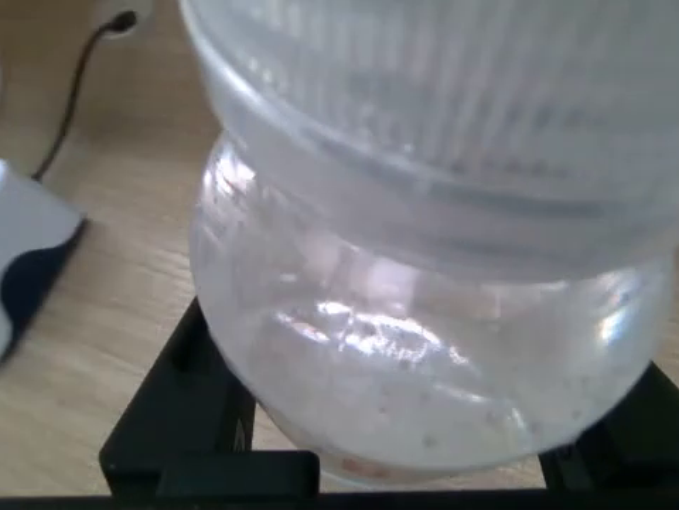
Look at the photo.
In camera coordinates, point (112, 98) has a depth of 38.5 cm.
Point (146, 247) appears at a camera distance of 31.5 cm.
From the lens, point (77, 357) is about 28.3 cm away.
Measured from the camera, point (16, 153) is 35.7 cm away.
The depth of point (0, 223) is 26.5 cm.
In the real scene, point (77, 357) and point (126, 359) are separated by 3.3 cm, point to point.
